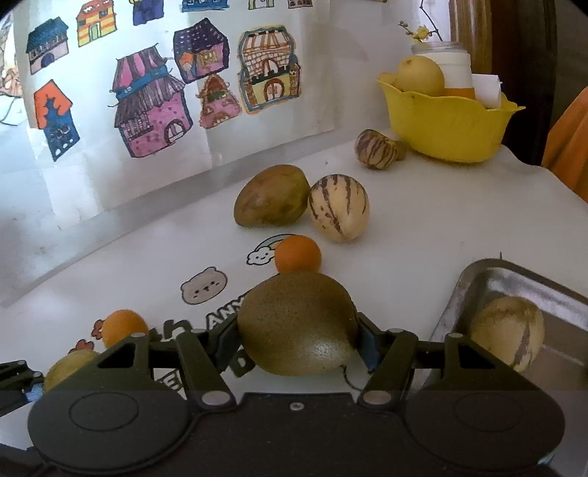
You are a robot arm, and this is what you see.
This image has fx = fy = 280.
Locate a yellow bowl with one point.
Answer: (x=447, y=123)
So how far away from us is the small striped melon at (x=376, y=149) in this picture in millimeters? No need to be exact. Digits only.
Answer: 288
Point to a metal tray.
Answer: (x=474, y=279)
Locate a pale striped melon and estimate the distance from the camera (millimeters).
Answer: (x=507, y=332), 107 mm
